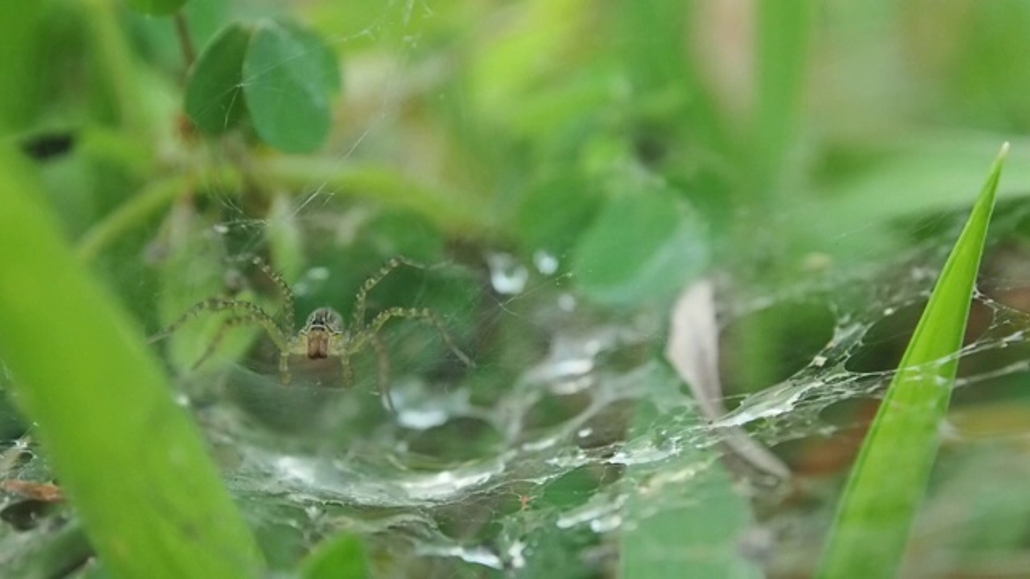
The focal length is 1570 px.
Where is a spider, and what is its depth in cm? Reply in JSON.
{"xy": [317, 328], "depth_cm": 11.2}
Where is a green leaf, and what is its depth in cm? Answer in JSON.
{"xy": [641, 248], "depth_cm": 13.1}
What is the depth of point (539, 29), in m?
0.170
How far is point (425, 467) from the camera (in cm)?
11.4
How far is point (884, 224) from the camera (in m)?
0.137
